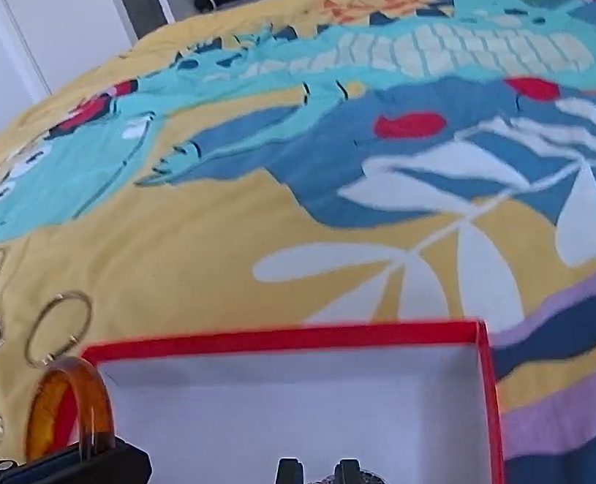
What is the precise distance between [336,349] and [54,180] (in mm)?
490

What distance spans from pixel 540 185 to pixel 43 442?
32.8 centimetres

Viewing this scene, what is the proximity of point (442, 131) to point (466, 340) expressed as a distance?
22.3 cm

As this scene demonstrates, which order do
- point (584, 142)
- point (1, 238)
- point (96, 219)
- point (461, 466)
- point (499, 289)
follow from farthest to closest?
point (1, 238), point (96, 219), point (584, 142), point (499, 289), point (461, 466)

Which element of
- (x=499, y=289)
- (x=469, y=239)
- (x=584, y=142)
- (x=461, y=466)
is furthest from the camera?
(x=584, y=142)

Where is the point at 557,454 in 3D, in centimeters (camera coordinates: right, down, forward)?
(10.8, 8.1, 14.7)

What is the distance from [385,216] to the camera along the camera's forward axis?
28.3 centimetres

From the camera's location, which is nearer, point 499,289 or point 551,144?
point 499,289

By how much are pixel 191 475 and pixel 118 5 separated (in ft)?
6.258

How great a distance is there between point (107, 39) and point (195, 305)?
1882mm

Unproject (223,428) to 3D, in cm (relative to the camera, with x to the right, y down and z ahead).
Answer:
(-3.7, 8.9, 20.3)

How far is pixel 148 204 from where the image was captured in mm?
388

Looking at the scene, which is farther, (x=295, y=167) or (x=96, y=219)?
(x=96, y=219)

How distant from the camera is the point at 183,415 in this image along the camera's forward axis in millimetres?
214

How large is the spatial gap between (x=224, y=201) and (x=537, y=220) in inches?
8.82

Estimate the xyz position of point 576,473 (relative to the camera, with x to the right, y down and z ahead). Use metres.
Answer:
(0.113, 0.086, 0.138)

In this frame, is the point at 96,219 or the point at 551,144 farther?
the point at 96,219

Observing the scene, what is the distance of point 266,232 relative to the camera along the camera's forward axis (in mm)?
303

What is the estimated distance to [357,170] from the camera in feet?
1.079

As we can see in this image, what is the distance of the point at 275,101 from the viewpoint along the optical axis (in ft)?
1.565

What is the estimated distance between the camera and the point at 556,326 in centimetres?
19.4

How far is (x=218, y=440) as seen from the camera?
19.9 cm

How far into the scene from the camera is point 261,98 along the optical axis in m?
0.495
